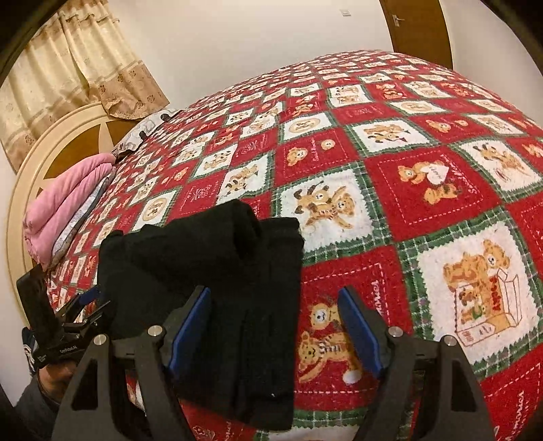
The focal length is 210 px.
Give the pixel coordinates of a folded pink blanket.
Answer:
(64, 210)

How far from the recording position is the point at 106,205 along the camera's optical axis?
496 mm

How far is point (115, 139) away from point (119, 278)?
149.4 cm

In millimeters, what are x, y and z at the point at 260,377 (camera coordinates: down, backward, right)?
(84, -100, -8)

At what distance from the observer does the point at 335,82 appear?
41.6 cm

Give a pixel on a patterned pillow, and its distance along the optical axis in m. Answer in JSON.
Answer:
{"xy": [143, 135], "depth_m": 0.962}

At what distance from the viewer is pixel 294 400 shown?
0.090m

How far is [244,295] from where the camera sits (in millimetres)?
134

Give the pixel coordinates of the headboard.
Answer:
(43,163)

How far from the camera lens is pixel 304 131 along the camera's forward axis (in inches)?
11.12

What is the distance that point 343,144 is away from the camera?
21.4cm

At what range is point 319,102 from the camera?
1.175 feet

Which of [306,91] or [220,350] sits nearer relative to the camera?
[220,350]

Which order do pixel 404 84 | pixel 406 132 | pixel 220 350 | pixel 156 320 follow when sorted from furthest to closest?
pixel 404 84 > pixel 406 132 > pixel 156 320 > pixel 220 350

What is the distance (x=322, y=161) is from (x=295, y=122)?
0.530ft

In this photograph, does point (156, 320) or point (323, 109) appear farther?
point (323, 109)

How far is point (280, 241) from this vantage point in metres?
0.152

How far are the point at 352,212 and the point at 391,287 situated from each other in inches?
2.59

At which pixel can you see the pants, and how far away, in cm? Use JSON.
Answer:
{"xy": [210, 265], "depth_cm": 13.7}

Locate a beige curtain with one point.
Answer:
(68,68)

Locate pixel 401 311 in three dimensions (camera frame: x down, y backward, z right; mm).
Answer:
(42, -91, 69)

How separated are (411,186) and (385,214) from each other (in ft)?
0.122
